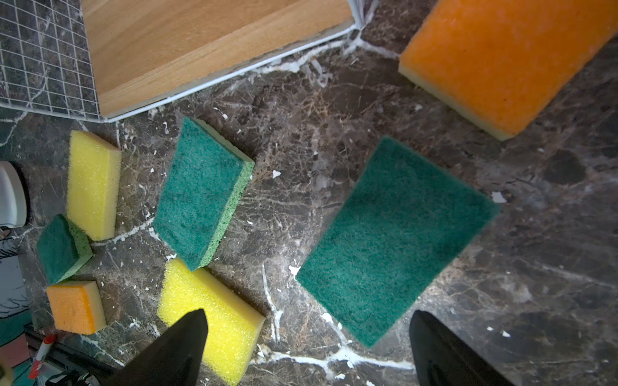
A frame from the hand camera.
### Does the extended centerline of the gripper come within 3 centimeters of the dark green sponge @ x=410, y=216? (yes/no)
No

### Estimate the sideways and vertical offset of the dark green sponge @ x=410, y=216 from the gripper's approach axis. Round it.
The gripper should go 6 centimeters right and 2 centimeters up.

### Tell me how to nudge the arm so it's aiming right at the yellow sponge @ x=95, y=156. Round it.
Translate 24 centimeters left and 2 centimeters up.

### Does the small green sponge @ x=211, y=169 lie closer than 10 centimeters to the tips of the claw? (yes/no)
No

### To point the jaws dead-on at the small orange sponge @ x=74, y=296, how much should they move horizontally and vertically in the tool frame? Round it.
Shift 34 centimeters left and 18 centimeters down.

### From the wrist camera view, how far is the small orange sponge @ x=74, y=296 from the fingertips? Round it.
About 42 centimeters.

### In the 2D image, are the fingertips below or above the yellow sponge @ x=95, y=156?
In the 2D image, the fingertips are below the yellow sponge @ x=95, y=156.

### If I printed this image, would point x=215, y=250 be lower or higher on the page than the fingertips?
Point x=215, y=250 is higher in the image.

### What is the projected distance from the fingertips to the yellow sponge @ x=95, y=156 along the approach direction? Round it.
19 centimeters or so.

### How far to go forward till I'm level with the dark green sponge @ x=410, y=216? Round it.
Estimated 5 centimeters.

